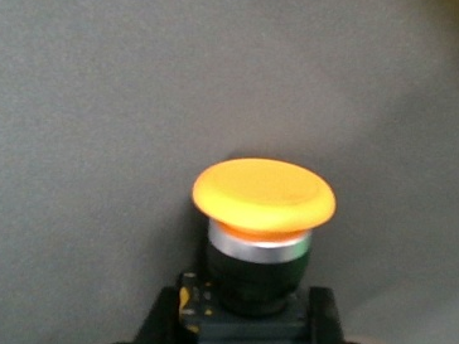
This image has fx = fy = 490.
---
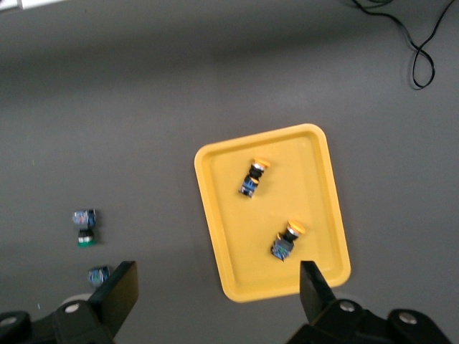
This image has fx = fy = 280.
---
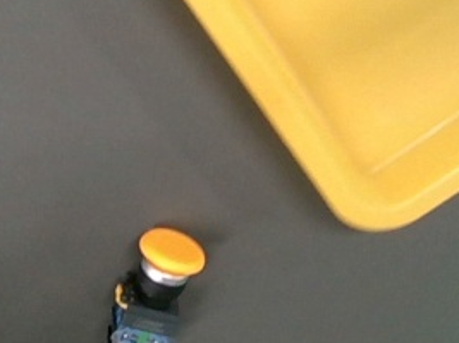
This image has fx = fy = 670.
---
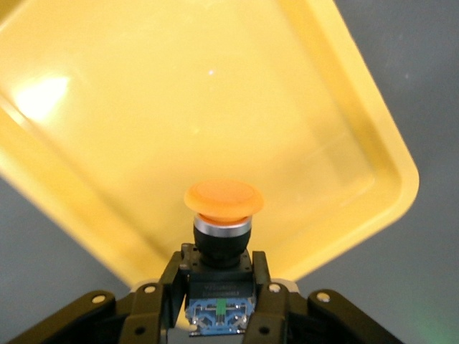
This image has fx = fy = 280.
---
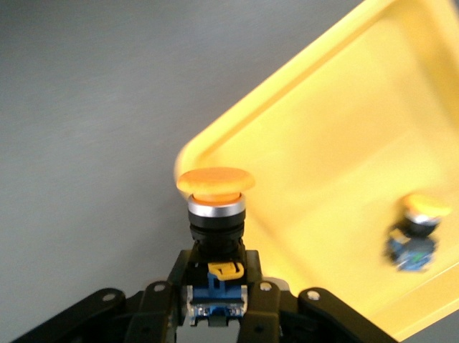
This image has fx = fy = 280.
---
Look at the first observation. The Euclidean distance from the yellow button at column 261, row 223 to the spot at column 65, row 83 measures 7 cm.
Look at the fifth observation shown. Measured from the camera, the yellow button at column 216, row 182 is 13 cm away.
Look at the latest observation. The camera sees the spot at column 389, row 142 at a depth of 28 cm.
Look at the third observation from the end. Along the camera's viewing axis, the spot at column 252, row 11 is 36 cm out.
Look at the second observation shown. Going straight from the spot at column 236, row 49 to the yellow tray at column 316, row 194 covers 34 cm.
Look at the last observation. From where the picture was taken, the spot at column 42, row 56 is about 24 cm away.
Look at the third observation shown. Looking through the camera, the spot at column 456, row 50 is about 39 cm away.
